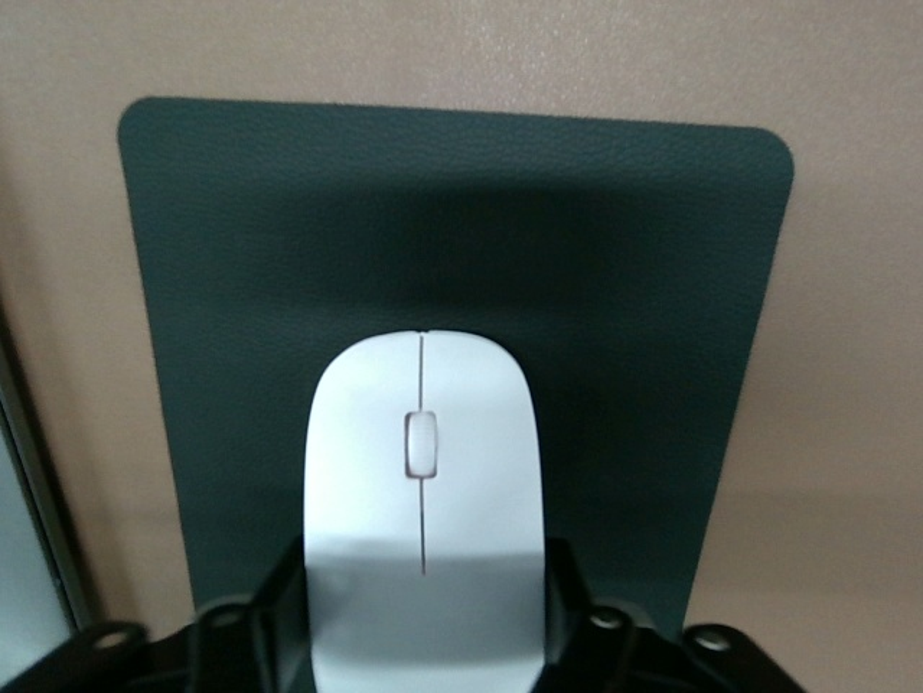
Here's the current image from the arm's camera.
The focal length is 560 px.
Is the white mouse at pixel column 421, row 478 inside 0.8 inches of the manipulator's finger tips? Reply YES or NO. NO
